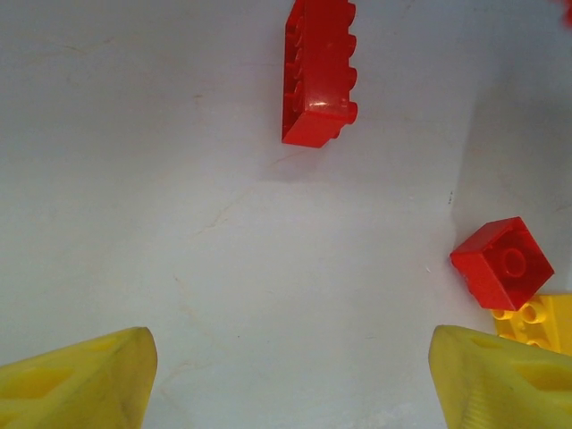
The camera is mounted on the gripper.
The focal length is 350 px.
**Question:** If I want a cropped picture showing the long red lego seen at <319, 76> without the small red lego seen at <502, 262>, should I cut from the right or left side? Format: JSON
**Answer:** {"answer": "right"}

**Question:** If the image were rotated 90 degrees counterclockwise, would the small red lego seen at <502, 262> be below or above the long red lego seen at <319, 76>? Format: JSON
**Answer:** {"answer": "above"}

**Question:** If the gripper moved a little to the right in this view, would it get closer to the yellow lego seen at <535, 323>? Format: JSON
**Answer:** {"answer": "yes"}

